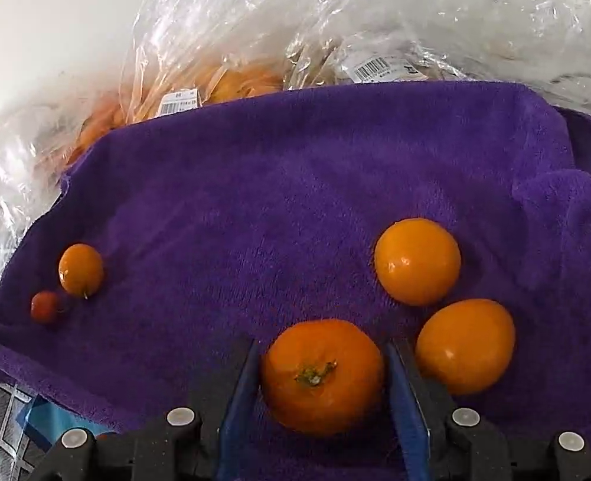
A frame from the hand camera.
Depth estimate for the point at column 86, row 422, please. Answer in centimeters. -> It's roughly 15.0 cm from the lens.
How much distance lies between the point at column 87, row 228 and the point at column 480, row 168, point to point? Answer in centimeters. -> Approximately 26.7 cm.
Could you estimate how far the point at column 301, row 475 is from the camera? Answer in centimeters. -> It's 8.7 cm away.
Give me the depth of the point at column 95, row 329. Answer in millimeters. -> 182 mm, roughly.
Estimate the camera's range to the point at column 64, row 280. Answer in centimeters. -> It's roughly 18.8 cm from the lens.
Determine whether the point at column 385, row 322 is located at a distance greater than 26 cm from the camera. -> No.
